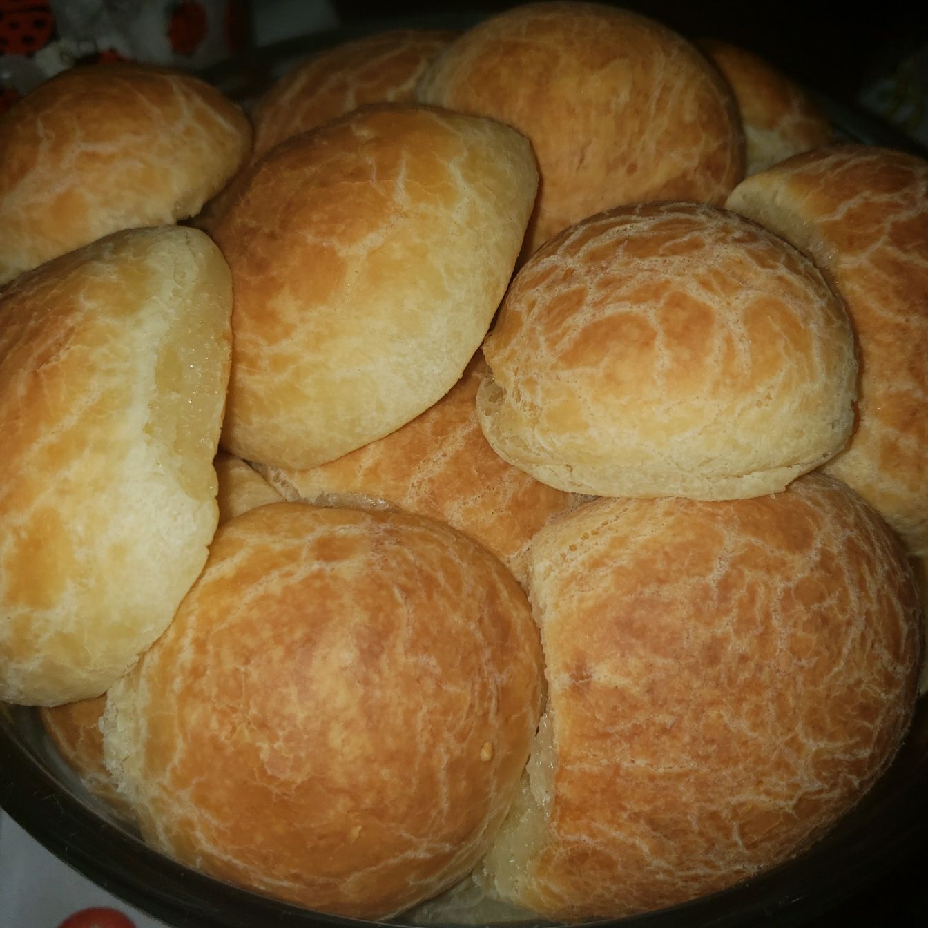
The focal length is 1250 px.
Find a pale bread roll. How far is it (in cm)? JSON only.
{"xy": [703, 693], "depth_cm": 21.7}
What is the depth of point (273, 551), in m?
0.227
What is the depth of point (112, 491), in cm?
20.9
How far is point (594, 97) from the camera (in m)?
0.264
